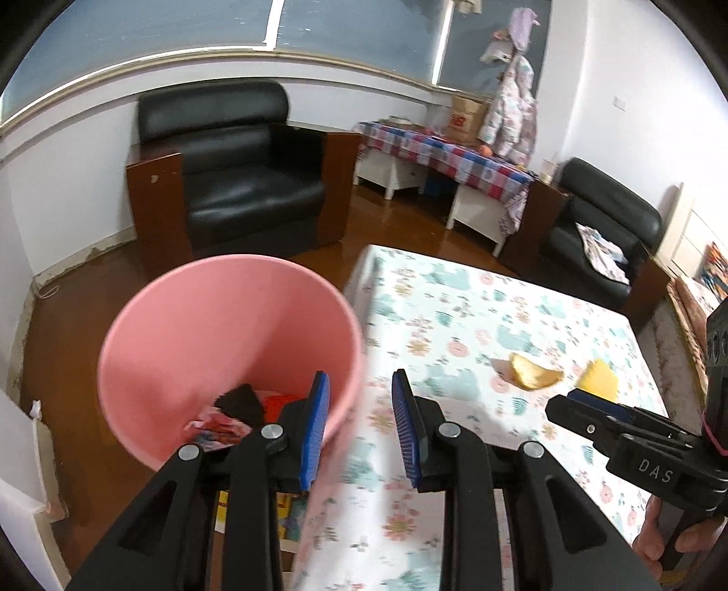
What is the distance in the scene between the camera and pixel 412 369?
248 mm

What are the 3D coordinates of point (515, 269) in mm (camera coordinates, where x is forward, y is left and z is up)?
(1407, -860, 220)

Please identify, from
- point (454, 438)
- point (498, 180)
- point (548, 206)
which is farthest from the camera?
point (498, 180)

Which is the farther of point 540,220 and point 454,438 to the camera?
point 540,220

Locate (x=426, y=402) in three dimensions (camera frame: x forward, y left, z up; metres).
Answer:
(0.094, -0.022, -0.033)

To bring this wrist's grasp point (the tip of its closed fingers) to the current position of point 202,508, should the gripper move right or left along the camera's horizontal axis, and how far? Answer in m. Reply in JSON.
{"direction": "left", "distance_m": 0.041}

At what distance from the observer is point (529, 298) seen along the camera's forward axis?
363mm

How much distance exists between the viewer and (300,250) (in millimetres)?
1187

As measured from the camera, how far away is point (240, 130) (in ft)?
3.476

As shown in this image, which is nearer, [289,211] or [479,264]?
[289,211]

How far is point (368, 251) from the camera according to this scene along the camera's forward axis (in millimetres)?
371

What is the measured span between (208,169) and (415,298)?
47.49 inches

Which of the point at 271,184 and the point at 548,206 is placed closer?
the point at 271,184

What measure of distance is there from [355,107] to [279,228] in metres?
1.327

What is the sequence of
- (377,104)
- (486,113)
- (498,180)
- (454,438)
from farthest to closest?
(377,104), (486,113), (498,180), (454,438)

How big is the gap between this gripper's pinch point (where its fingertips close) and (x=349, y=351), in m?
0.084

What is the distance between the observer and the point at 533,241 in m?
1.241

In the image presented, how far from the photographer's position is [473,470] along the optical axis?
5.9cm

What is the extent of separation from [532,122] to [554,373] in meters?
1.910

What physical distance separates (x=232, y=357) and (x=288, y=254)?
0.881m

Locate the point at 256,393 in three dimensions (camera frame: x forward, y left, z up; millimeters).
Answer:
(388, 160, -127)

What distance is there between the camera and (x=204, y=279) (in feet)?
0.862

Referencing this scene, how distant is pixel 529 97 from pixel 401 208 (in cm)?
125.7

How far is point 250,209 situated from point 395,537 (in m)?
0.973

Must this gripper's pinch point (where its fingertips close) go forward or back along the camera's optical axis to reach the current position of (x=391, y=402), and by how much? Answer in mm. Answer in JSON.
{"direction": "forward", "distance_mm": 88}

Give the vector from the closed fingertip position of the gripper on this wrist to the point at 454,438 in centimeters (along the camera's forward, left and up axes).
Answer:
(-5.8, -2.7, -0.3)

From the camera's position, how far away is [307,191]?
1003 mm
